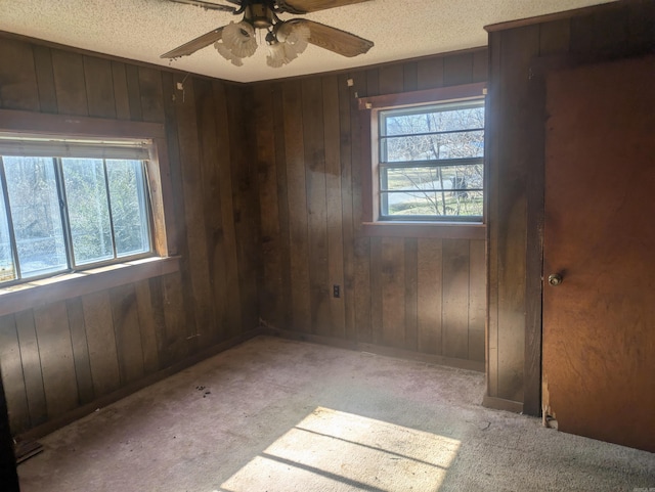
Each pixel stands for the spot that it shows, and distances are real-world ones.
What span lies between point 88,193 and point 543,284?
285cm

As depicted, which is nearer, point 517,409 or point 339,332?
point 517,409

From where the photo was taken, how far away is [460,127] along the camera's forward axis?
3189 millimetres

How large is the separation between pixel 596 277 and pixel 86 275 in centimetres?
296

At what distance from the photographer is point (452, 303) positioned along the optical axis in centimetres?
331

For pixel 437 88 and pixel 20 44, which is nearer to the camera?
pixel 20 44

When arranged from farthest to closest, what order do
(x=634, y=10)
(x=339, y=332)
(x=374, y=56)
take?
(x=339, y=332)
(x=374, y=56)
(x=634, y=10)

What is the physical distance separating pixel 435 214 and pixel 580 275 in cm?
121

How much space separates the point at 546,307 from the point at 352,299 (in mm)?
1638

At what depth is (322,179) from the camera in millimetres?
3717

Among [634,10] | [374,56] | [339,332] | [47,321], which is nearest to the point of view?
[634,10]

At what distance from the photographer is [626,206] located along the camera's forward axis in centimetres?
220

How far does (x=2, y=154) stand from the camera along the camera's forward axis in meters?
2.40

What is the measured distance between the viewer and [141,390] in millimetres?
3154

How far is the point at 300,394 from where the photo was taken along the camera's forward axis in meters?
3.04

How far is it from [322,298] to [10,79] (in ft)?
8.68

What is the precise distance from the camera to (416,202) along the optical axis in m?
3.43

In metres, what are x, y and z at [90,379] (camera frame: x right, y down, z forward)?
(-1.54, 0.87, 2.86)

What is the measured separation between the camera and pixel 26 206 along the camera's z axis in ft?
8.36

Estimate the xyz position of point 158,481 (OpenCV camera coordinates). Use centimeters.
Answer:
(-84, 117, 219)

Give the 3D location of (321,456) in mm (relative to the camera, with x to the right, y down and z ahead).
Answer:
(-30, 1119, 2344)

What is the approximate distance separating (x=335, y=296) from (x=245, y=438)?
157 centimetres

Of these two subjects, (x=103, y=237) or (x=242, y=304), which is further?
(x=242, y=304)
